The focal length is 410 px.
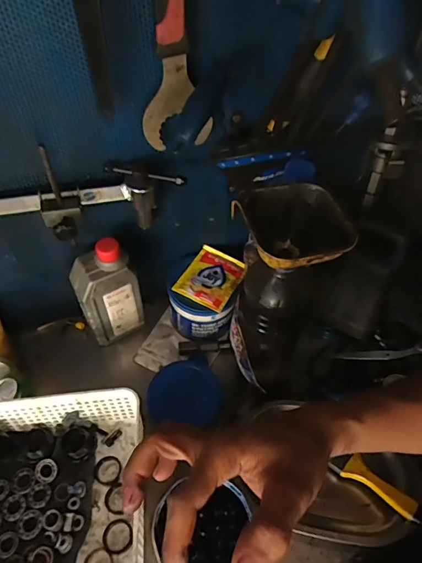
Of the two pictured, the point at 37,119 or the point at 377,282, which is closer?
the point at 37,119

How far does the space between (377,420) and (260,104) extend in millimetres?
378

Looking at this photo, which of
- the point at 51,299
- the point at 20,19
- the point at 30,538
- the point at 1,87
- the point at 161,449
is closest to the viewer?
the point at 161,449

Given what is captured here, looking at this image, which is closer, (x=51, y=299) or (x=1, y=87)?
(x=1, y=87)

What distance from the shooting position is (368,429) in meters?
0.33

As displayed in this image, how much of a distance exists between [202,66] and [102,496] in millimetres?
503

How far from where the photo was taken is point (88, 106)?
0.43 metres

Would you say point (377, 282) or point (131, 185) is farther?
point (377, 282)

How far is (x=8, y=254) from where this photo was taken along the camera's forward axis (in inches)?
21.24

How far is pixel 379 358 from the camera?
0.59 meters

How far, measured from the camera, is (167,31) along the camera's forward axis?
1.237ft

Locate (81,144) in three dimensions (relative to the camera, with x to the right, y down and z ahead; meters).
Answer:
(-0.146, -0.154, 0.465)

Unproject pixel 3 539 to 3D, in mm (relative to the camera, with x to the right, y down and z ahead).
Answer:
(-240, 298, 477)

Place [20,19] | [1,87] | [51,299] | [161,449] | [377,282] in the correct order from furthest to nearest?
1. [51,299]
2. [377,282]
3. [1,87]
4. [20,19]
5. [161,449]

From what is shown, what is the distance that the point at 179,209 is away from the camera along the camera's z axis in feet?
1.87

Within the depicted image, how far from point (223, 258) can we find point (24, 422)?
35.3 centimetres

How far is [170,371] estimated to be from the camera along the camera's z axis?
60.7 cm

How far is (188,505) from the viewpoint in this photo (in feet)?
0.87

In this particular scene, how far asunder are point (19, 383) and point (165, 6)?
1.596 ft

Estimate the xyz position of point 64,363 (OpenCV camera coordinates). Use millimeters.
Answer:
(-224, 125, 632)

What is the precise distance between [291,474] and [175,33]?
1.244ft

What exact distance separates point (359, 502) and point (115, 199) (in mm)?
478

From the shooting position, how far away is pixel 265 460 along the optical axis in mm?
282
